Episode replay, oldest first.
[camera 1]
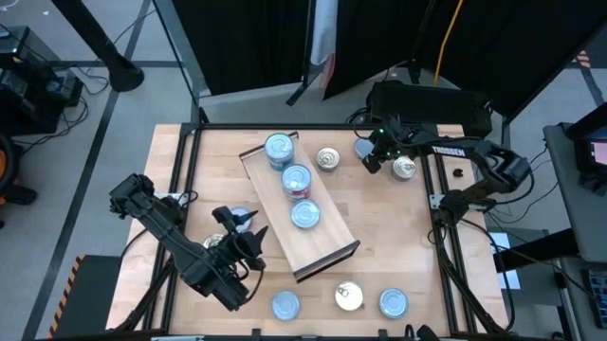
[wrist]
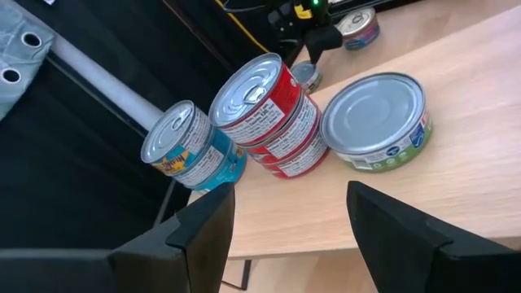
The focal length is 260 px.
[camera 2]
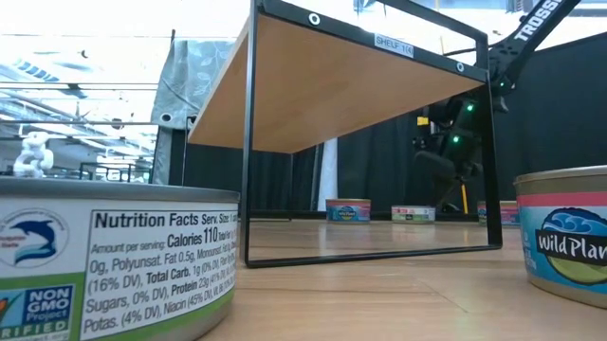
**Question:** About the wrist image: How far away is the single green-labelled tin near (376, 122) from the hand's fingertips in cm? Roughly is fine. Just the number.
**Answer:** 13

